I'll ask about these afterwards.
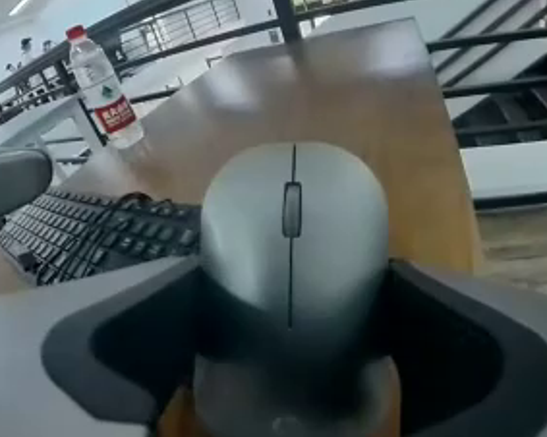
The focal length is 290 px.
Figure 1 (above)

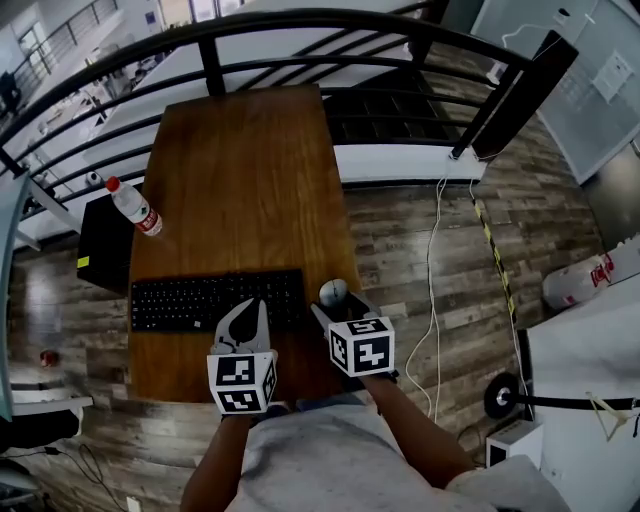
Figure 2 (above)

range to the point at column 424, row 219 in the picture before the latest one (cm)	20.4
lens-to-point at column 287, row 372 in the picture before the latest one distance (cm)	10.9
